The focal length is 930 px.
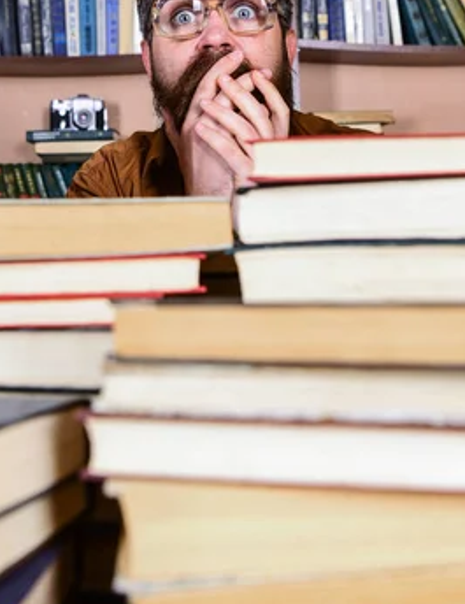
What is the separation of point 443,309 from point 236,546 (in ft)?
0.50

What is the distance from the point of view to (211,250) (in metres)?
0.60

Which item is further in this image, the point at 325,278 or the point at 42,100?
the point at 42,100

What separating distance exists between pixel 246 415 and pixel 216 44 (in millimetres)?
1080

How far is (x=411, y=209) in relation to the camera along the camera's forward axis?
0.51 m

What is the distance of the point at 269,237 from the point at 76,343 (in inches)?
6.2

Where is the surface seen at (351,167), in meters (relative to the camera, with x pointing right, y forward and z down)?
(0.07, 0.51, -0.07)

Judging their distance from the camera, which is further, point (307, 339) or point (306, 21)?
point (306, 21)

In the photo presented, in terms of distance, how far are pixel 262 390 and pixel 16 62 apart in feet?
7.18

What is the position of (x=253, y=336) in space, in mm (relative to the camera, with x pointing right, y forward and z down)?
(11, 474, 17)

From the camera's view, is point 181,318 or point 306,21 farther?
point 306,21

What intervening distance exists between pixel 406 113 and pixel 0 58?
118cm

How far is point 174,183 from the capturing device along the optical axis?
1.66m

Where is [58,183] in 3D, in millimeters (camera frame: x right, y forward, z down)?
(-463, 2478, -316)

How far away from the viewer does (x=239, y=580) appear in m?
0.44

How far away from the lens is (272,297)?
20.0 inches

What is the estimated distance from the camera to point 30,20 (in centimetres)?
246

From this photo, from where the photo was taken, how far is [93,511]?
596 millimetres

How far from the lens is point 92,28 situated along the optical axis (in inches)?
97.3

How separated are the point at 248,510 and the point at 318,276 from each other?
13 centimetres

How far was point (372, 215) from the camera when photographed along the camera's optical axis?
0.51 m
